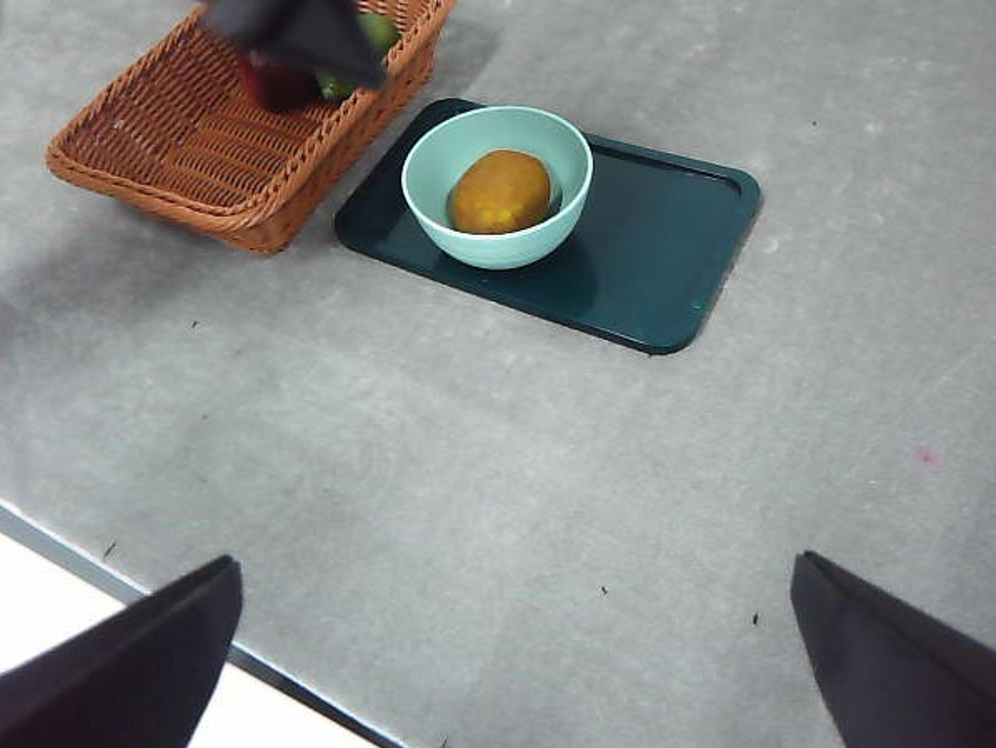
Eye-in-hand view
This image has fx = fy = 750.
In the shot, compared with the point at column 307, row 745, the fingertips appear higher.
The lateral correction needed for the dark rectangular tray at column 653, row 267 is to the right.
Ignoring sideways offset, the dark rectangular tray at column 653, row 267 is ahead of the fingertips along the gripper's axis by 382 mm.
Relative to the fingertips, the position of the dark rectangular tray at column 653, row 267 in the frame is higher.
